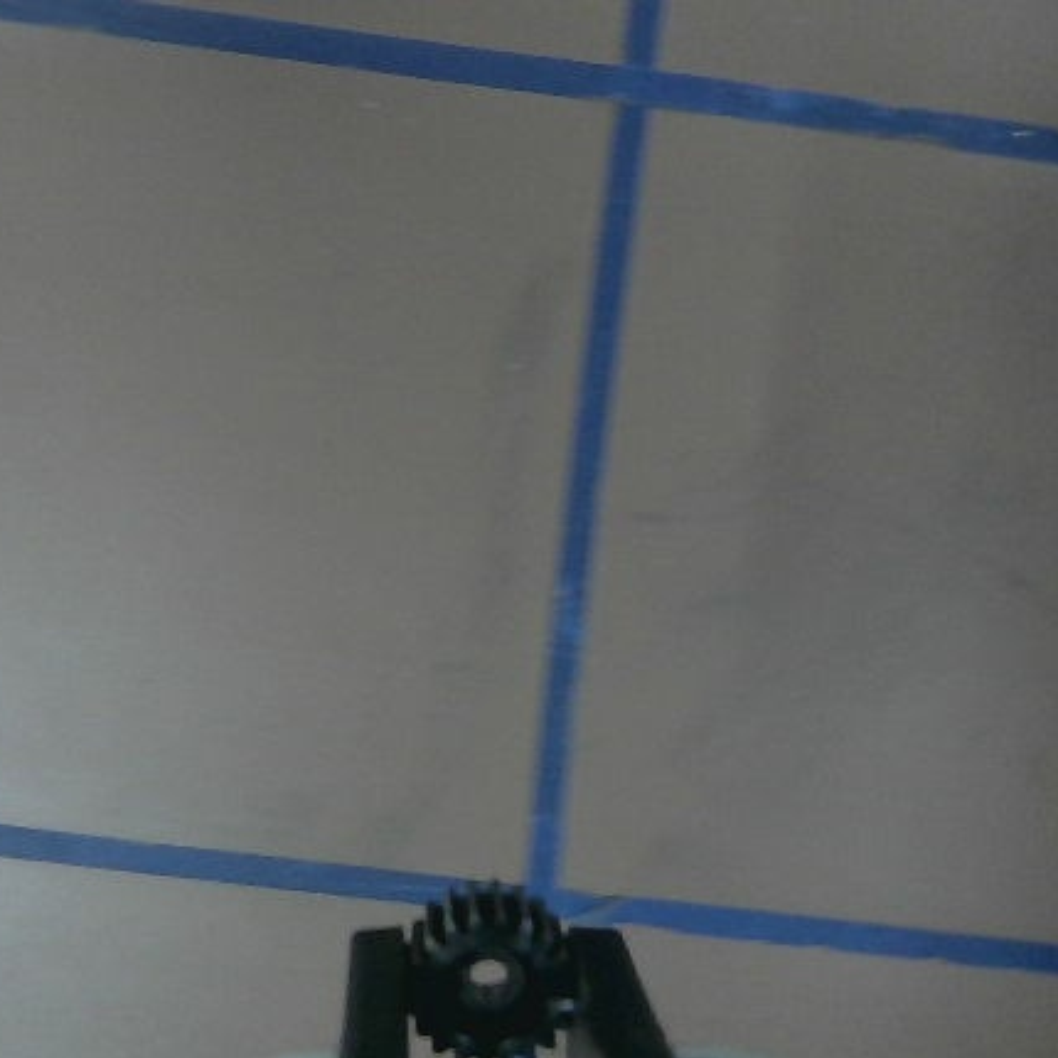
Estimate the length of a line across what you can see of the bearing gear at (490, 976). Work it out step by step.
True size: about 2.1 cm
Edge pixels: (410, 979), (575, 973)
Size in pixels = sqrt((575 - 410)^2 + (979 - 973)^2) = 165 px
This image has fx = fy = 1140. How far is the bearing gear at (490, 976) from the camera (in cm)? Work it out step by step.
Distance from the camera = focal length * true size / size in pixels = 1140 * 2.1 / 165 = 14.5 cm
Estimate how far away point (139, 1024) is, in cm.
34.9
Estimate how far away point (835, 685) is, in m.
0.339
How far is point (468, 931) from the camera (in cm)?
14.6
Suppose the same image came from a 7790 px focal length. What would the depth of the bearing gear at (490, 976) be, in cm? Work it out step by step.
Distance from the camera = focal length * true size / size in pixels = 7790 * 2.1 / 165 = 99.1 cm
